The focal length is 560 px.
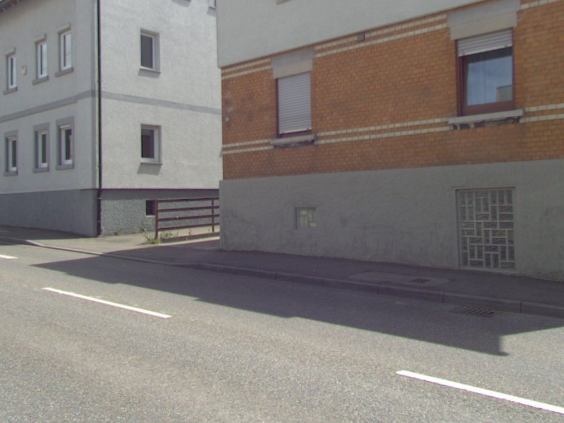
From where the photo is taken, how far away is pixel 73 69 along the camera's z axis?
1751 centimetres

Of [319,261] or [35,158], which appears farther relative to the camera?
[35,158]

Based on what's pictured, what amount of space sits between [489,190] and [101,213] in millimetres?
11859

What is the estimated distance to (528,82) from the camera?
885cm

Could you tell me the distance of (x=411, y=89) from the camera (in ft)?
33.0

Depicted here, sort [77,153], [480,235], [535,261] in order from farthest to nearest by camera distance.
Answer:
[77,153] → [480,235] → [535,261]

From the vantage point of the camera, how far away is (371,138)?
10.7 metres

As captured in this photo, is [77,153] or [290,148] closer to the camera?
[290,148]

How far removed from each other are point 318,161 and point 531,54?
14.3ft

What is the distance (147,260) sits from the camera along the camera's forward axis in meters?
12.0

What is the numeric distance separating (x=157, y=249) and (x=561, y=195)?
902 centimetres

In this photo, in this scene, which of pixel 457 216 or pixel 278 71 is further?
pixel 278 71

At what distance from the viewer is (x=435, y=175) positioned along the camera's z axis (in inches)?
384

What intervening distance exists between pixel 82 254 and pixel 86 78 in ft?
20.2

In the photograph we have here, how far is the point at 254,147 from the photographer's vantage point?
12.6m

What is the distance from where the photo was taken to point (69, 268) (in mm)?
10608

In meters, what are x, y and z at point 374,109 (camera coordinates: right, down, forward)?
(1.74, -1.88, 10.57)

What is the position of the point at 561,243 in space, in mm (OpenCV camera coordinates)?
(4157, 452, 8577)

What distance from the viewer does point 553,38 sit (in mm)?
8596

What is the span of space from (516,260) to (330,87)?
15.4 ft

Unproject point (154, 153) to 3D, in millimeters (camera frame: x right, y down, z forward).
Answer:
(-4412, -1941, 18918)

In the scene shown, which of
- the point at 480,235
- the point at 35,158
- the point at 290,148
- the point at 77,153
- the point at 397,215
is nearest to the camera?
the point at 480,235

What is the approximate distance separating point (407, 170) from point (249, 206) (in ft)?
13.0
